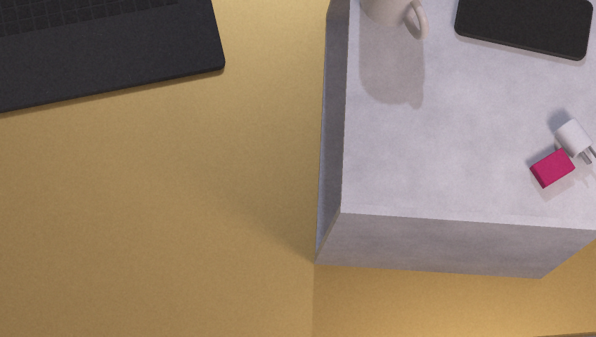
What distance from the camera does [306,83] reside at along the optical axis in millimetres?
1987

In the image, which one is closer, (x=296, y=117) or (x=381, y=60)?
(x=381, y=60)

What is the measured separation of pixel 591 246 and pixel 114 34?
679 millimetres

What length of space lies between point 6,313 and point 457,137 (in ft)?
2.019

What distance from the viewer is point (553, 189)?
5.468 feet

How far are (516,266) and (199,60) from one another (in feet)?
1.597

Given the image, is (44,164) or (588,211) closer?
(588,211)

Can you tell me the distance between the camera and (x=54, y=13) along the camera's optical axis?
1.969 meters

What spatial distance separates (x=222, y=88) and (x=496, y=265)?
423 millimetres

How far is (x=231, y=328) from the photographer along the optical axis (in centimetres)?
189.8

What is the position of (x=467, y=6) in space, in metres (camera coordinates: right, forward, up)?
(0.191, 1.703, 0.182)

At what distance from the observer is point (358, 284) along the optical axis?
6.320 ft

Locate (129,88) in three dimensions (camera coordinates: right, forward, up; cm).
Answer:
(-21.8, 196.5, 10.4)

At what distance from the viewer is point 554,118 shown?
168.7 cm

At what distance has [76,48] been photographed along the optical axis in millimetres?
1960

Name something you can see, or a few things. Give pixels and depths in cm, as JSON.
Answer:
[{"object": "block", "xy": [552, 168], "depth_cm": 165.7}, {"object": "charger", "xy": [575, 140], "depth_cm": 165.6}]

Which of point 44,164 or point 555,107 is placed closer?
point 555,107

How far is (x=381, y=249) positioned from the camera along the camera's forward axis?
181.9cm
